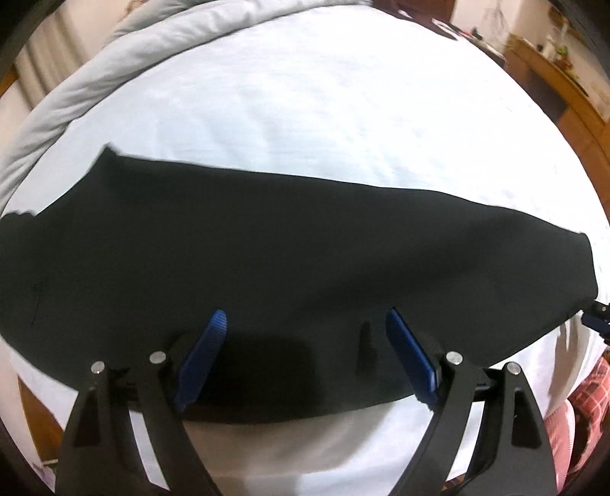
[request] Verify: the white bed sheet at 323,114 has smaller depth from the camera than the spot at 413,305.
[reply] No
[request] Which is at a greater distance from the camera, the spot at 203,271 or the spot at 323,413?
[reply] The spot at 203,271
[request] Find how much deeper the spot at 296,84 is than the spot at 136,250 in this image. Round it.
[reply] 14cm
[request] Distance of the spot at 363,144 from camera < 57cm?
[reply] Yes
